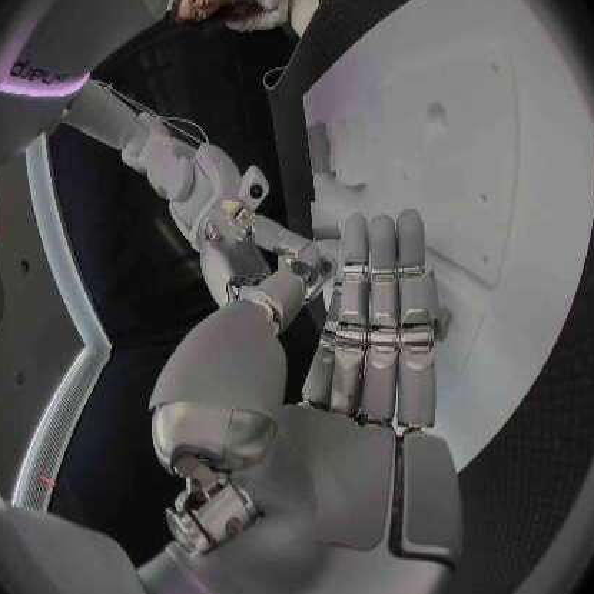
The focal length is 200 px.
The distance between the lens and pixel (x=367, y=132) is 0.162 meters.
Relative to the camera, pixel (x=385, y=142) sits at a depth of 0.143 meters.
Pixel (x=441, y=339) sits 0.125 meters from the camera.
The distance separating pixel (x=441, y=375) and pixel (x=441, y=339) is roughly 0.037 meters.
